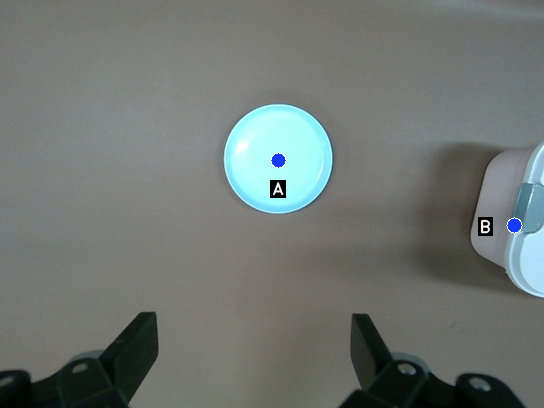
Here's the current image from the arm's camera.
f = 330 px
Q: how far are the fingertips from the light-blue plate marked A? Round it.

44 centimetres

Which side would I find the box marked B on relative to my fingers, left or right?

Right

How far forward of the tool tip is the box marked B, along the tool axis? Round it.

28 centimetres

